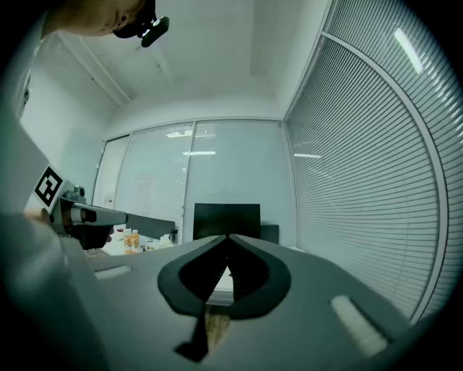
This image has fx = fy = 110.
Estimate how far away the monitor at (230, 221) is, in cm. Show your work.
True size ≈ 58.9 cm
Endpoints: (194, 221), (260, 221)
Size in pixels = 260 - 194 = 66 px
Depth = focal length · true size / size in pixels = 110 · 58.9 / 66 = 98.2 cm
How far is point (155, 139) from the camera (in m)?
1.343
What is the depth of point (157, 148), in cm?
130.7
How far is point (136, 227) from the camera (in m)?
1.056
